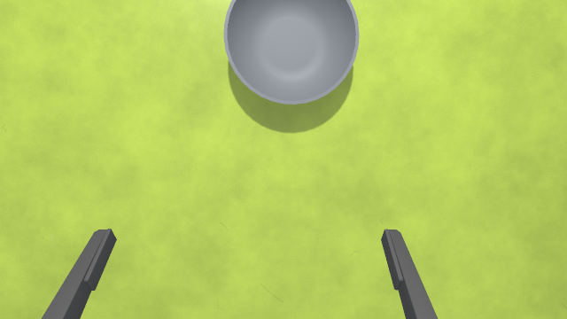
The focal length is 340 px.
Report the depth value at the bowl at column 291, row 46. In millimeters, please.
Close to 325 mm.
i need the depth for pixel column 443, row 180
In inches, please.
Estimated at 13.7 in.
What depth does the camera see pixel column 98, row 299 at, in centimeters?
Maybe 34.1 cm.
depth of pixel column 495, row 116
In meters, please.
0.345 m.
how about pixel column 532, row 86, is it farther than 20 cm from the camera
Yes.
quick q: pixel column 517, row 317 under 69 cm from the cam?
Yes.
